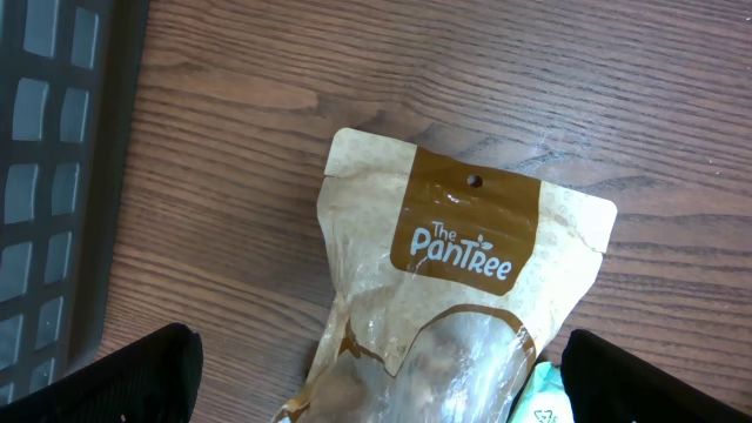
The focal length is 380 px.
Measure the gap from the fingertips to the brown PanTree pouch. (in centimeters)
9.9 cm
